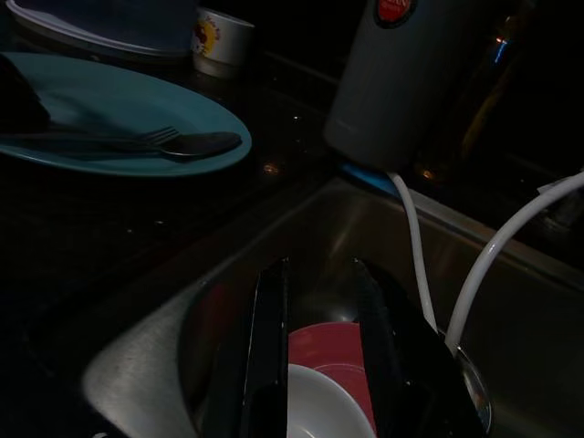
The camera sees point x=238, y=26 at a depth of 50.2 cm.
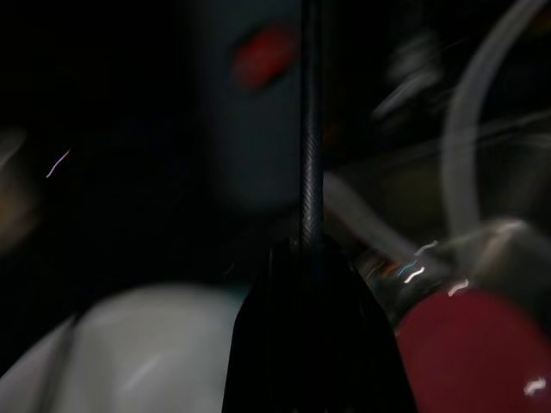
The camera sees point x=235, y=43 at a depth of 28.4 cm.
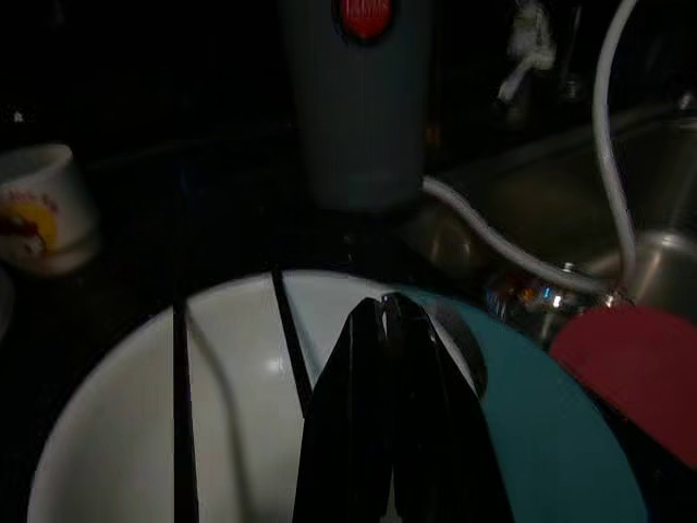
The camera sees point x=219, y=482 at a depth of 18.2 cm.
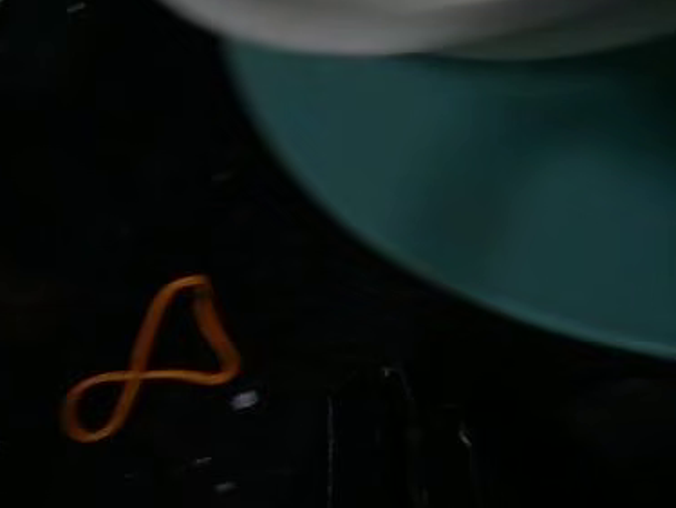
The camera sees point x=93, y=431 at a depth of 17.6 cm.
